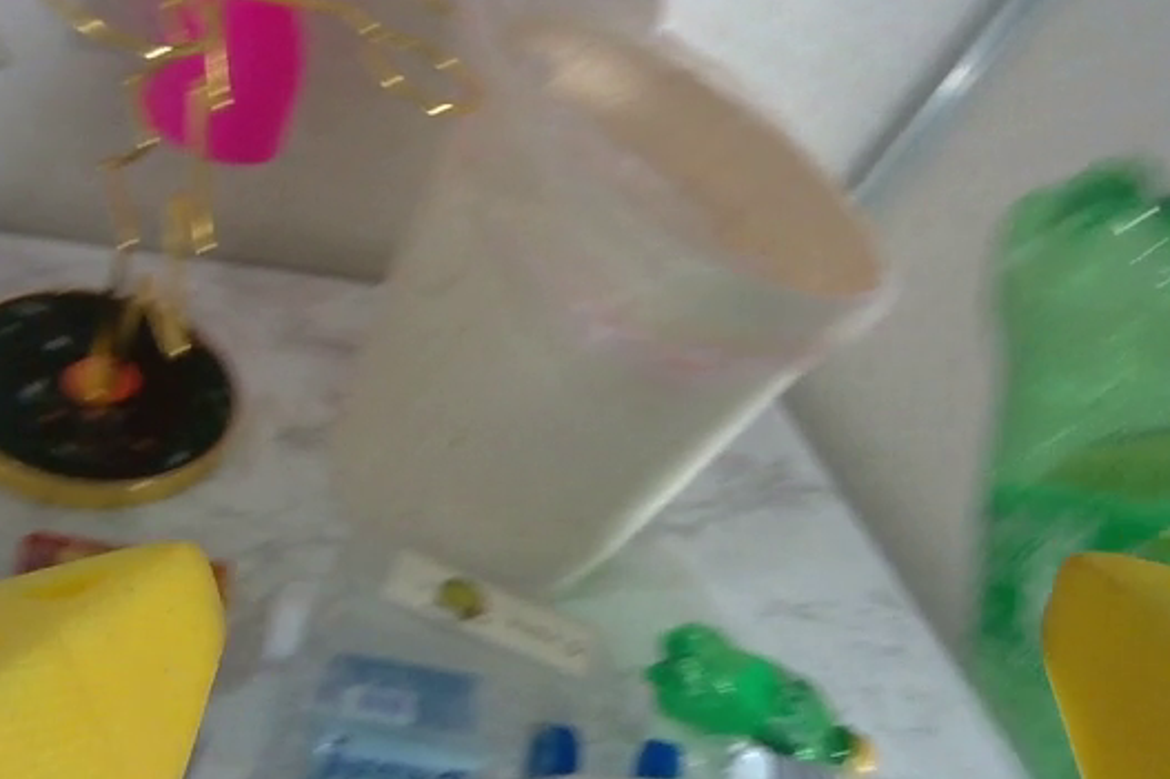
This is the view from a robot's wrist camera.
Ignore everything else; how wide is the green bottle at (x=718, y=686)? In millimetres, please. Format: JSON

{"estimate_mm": 50}

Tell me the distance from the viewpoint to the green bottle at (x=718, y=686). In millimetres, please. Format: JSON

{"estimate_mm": 543}

